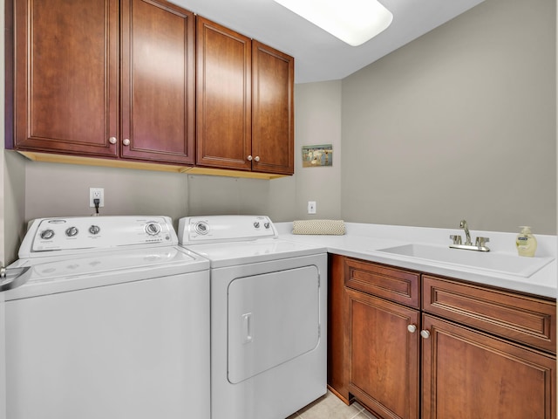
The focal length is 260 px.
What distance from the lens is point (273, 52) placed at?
192cm

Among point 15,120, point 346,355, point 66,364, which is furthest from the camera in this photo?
point 346,355

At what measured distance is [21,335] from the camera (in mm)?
824

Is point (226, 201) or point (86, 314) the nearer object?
point (86, 314)

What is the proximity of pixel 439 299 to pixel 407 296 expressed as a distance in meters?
0.14

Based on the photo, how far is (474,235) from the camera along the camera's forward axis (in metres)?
1.54

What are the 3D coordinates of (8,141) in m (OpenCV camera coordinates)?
(-1.16, -0.29, 1.12)

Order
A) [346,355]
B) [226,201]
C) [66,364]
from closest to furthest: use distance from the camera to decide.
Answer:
[66,364] < [346,355] < [226,201]

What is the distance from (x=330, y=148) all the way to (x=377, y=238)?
92 cm

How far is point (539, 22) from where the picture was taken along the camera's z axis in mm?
1318

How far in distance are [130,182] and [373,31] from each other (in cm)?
185

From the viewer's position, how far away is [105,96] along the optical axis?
1.32 m

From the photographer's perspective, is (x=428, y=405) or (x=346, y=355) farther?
(x=346, y=355)

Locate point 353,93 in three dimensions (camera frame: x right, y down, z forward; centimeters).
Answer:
(65, -101, 229)

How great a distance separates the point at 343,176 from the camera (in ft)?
7.82

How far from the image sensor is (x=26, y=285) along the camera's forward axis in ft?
2.74

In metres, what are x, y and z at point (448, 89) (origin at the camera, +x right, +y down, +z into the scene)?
(1.08, -0.77, 1.67)

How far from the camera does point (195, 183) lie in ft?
6.32

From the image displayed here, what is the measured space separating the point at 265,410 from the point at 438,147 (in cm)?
187

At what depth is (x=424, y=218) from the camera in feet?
5.93

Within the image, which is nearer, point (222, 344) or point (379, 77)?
point (222, 344)

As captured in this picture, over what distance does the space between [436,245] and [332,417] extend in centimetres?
118

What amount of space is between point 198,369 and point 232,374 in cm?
17
